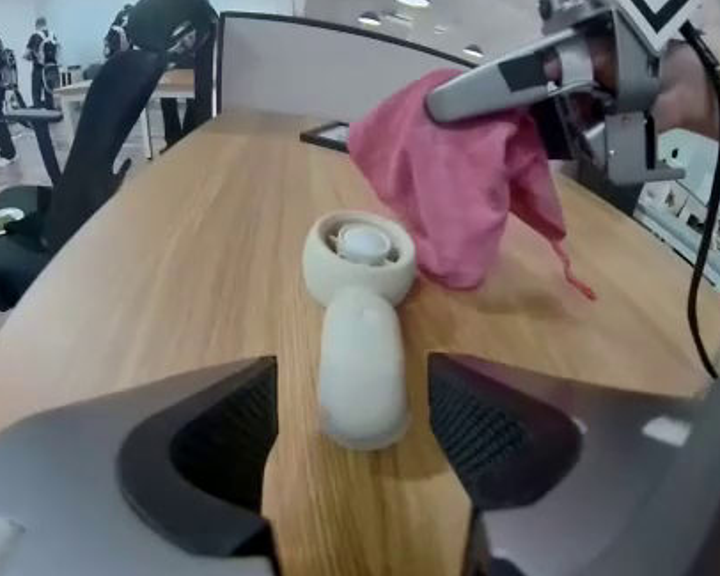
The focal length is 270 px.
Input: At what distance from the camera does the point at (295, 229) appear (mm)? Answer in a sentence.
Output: It's 238 mm away.
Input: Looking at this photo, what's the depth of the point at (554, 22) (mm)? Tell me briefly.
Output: Around 98 mm.
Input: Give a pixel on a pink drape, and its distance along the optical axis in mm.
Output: (454, 181), 165 mm
